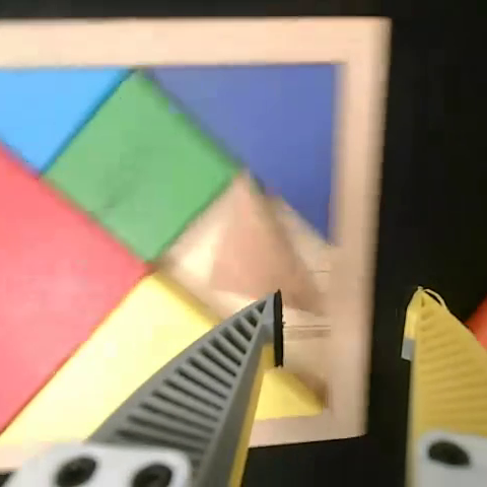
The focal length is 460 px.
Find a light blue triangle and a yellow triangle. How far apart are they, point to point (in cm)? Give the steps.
Light blue triangle: at (41, 101), depth ~ 11.8 cm
Yellow triangle: at (142, 349), depth ~ 13.8 cm
Difference across the image ~ 7.1 cm
Depth difference = 13.8 - 11.8 = 2.0 cm
Total distance = sqrt(difference across the image**2 + depth difference**2) = sqrt(7.1**2 + 2.0**2) = 7.4 cm
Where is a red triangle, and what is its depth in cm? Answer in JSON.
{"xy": [52, 284], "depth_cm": 13.1}
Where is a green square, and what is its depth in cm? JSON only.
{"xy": [142, 166], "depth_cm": 12.4}
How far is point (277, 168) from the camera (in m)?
0.128
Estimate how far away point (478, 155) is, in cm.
13.3
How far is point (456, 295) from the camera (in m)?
0.144
